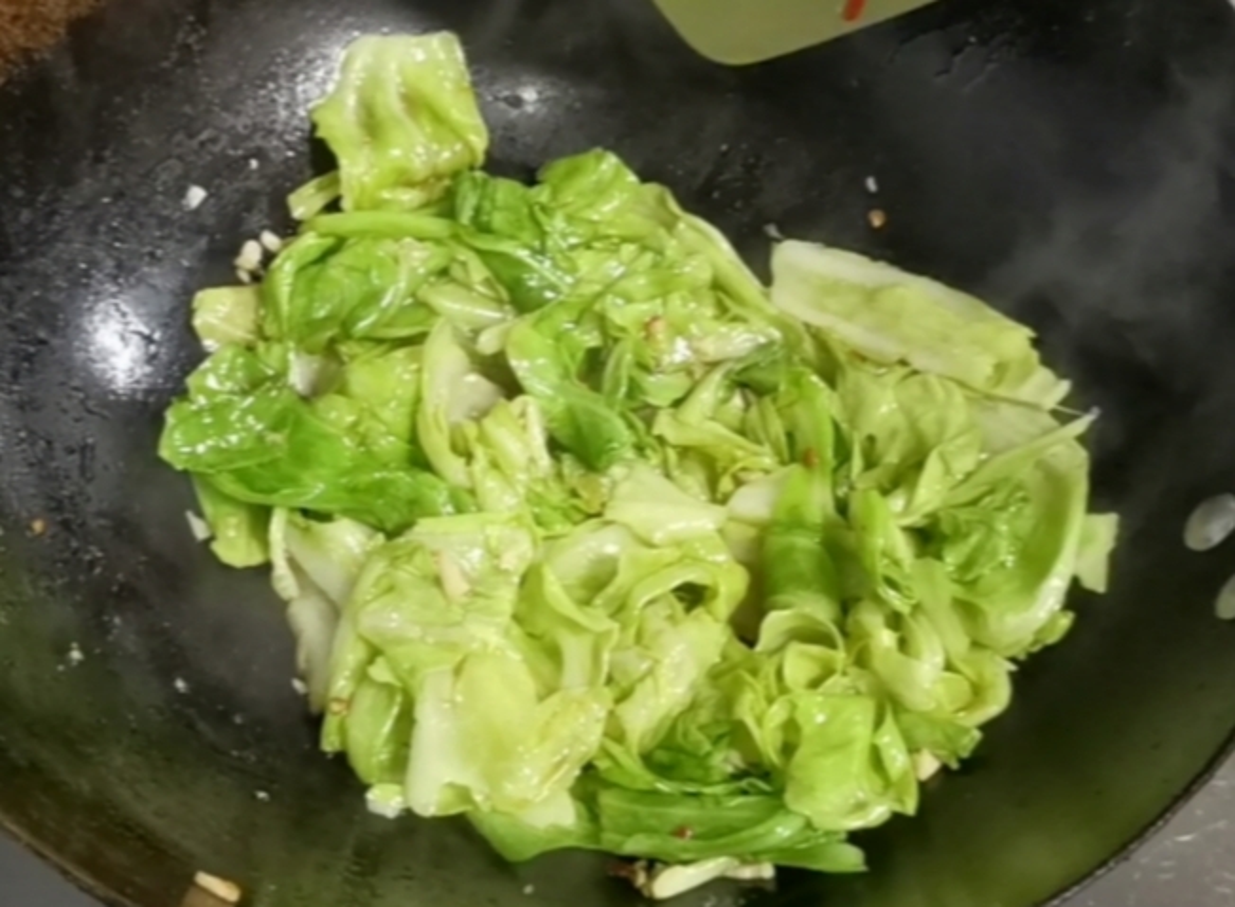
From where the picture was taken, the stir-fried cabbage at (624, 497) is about 55 centimeters away.
